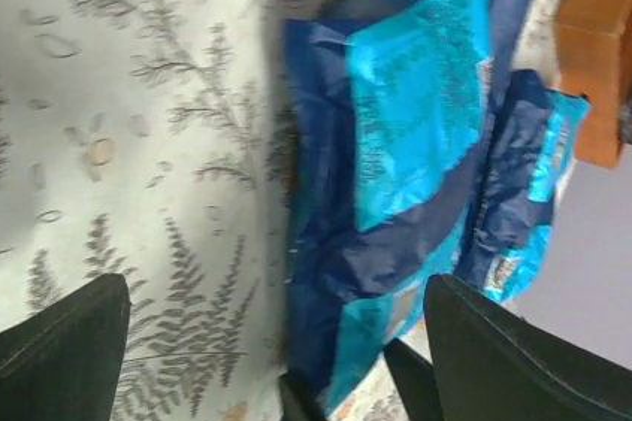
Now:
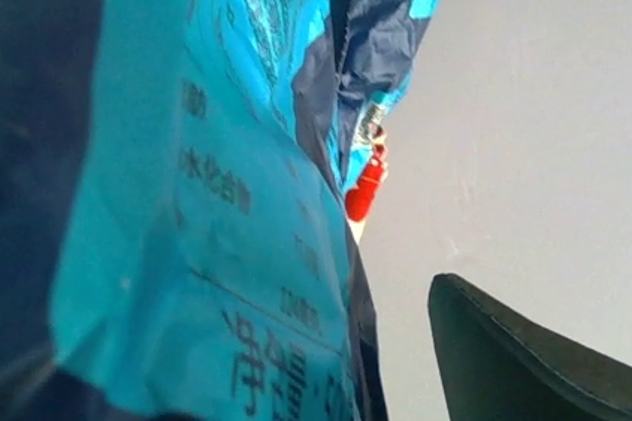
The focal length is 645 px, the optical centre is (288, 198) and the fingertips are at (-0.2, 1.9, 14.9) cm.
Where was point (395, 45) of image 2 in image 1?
[518, 217]
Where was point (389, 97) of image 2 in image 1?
[514, 254]
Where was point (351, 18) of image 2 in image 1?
[489, 195]
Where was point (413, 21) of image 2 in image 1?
[531, 202]
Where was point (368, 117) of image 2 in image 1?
[499, 266]
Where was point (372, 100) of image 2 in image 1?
[502, 254]
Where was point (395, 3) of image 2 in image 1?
[517, 188]
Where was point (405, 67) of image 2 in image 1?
[526, 234]
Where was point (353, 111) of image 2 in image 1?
[486, 258]
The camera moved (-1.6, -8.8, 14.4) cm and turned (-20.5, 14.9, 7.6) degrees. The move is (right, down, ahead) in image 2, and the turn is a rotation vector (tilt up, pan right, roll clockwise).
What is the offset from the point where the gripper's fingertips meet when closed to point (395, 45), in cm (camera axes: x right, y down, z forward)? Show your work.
In image 1: (518, 217)
Lens distortion: small
Without the rotation = (518, 217) rotated by (20.5, -14.9, -7.6) degrees = (333, -37)
Shift in y = -37 − 45 = -82 px
Pixels from centre = -37 − 198 = -235 px
Depth = (focal length × move down − pixels from centre × move ahead) / shift = (645 × (-8.8) − (-235) × 14.4) / (-82) = (-5676 − (-3384)) / (-82) = -2292 / (-82) = 28.0 cm
Right of the camera = (x − centre x) × depth / focal length = (395 − 288) × 28.0 / 645 = 4.6 cm
Down from the camera = (y − centre y) × depth / focal length = (45 − 198) × 28.0 / 645 = -6.6 cm
From the fingertips = (right, down, depth) − fingertips = (4.6, -6.6, 28.0) − (-0.2, 1.9, 14.9) = (4.8, -8.5, 13.1) cm
Is that point where the fingertips would close? no
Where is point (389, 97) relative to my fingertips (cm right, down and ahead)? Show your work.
In image 1: (514, 254)
Lens distortion: small
Without the rotation = (514, 254) rotated by (20.5, -14.9, -7.6) degrees = (332, 2)
Shift in y = 2 − 97 = -95 px
Pixels from centre = 2 − 198 = -196 px
Depth = (focal length × move down − pixels from centre × move ahead) / shift = (645 × (-8.8) − (-196) × 14.4) / (-95) = (-5676 − (-2822.4)) / (-95) = -2853.6 / (-95) = 30.0 cm
Right of the camera = (x − centre x) × depth / focal length = (389 − 288) × 30.0 / 645 = 4.7 cm
Down from the camera = (y − centre y) × depth / focal length = (97 − 198) × 30.0 / 645 = -4.7 cm
From the fingertips = (right, down, depth) − fingertips = (4.7, -4.7, 30.0) − (-0.2, 1.9, 14.9) = (4.9, -6.6, 15.1) cm
Is that point where the fingertips would close? no
